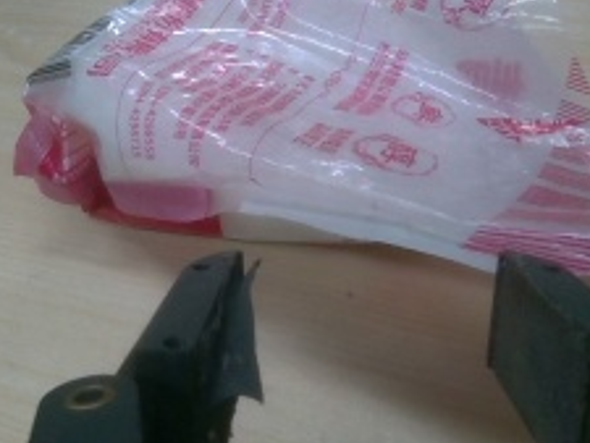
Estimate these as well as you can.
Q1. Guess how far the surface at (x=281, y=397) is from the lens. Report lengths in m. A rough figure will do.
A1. 0.15 metres

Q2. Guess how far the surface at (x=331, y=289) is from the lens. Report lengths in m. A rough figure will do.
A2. 0.16 metres

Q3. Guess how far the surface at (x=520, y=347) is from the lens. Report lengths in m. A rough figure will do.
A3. 0.09 metres

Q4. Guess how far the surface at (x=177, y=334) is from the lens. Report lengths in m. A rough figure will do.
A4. 0.07 metres

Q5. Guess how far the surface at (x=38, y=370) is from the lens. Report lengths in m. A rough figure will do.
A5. 0.16 metres

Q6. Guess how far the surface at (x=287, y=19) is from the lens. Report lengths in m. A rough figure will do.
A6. 0.18 metres

